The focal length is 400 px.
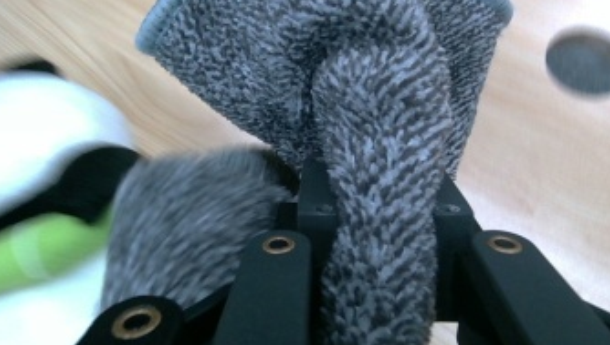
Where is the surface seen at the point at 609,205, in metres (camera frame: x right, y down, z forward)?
(0.167, 0.018, 0.204)

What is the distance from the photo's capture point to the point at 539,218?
8.23 inches

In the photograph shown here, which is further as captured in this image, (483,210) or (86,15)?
(86,15)

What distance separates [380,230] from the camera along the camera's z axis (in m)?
0.076

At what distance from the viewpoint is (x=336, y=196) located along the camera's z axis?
0.083 metres

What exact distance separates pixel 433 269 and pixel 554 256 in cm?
16.8

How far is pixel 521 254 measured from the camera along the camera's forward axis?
0.069 m

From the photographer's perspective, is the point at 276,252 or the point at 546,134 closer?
the point at 276,252

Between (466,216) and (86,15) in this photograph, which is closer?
(466,216)

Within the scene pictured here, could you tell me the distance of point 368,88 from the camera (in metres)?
0.081

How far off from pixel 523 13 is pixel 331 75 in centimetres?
23.5

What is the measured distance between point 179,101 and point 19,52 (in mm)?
146

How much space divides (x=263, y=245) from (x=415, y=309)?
0.030m

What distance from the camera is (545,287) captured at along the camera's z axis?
0.196 feet

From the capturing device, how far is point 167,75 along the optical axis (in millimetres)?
282

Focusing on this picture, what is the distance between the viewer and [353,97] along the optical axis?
81 mm

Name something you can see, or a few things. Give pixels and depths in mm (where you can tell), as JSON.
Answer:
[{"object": "cloth", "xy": [378, 123], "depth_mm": 80}, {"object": "green scarf", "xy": [30, 260]}]

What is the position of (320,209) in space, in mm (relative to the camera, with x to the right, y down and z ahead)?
(3, 7, 82)
